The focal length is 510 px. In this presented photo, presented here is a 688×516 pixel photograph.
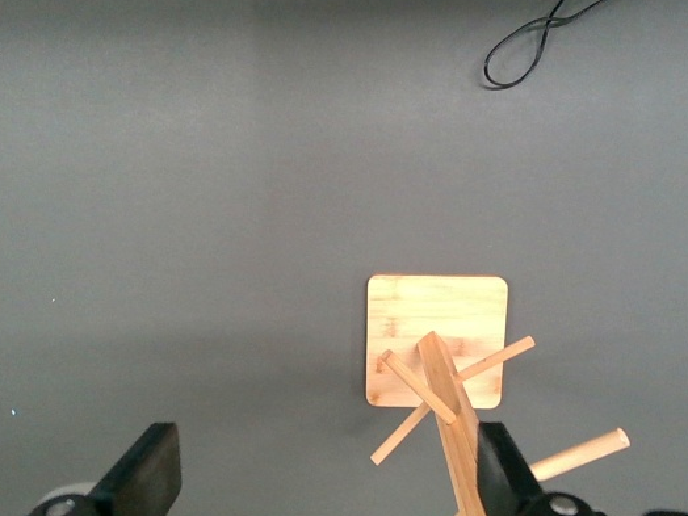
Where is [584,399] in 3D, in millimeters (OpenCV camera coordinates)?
(292, 172, 606)

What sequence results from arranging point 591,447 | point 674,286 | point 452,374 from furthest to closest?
1. point 674,286
2. point 452,374
3. point 591,447

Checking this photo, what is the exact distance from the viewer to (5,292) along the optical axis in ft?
2.037

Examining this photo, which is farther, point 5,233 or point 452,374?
point 5,233

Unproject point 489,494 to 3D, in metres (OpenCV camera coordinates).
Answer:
(0.038, 0.062, 0.132)

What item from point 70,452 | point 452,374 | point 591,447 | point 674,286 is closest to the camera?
point 591,447

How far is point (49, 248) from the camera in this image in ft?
2.002

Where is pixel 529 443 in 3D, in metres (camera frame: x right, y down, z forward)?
(0.229, 0.228, 0.619)

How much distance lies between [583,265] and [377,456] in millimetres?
325

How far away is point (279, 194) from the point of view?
0.587 meters

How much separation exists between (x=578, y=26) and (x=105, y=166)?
0.551 meters

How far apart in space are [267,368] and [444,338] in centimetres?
21.6

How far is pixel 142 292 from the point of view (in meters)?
0.613

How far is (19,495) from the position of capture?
26.10 inches

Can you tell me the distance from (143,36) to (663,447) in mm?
781

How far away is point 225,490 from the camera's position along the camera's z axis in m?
0.648

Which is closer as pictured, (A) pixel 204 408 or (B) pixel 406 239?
(B) pixel 406 239

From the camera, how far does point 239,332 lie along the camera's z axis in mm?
615

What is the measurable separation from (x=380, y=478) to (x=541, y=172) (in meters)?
0.419

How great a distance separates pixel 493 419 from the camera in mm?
616

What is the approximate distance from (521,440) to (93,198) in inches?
23.29

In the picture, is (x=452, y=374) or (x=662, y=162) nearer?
(x=452, y=374)

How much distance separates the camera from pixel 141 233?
60.1cm
